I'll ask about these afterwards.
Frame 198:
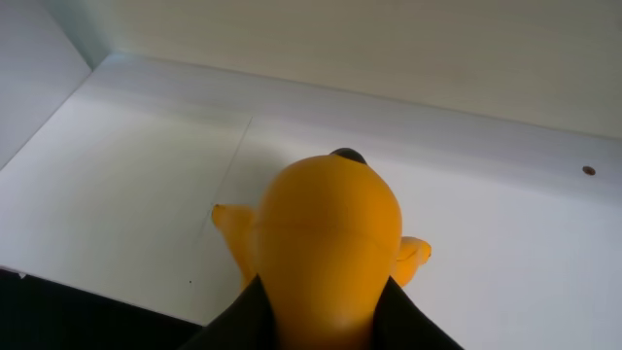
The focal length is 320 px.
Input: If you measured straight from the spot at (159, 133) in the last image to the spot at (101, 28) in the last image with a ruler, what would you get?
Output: Looks like 11.0cm.
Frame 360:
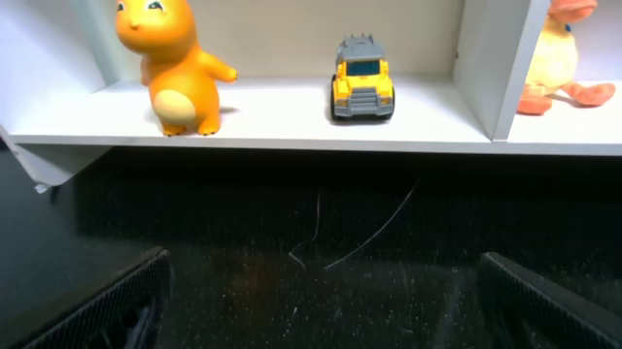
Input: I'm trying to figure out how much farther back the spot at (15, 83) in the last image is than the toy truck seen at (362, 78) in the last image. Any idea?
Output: The gap is 7.2cm.
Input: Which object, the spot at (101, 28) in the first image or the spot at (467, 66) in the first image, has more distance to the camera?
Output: That would be the spot at (101, 28) in the first image.
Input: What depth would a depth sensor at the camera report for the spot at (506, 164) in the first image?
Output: It's 22.1cm away.
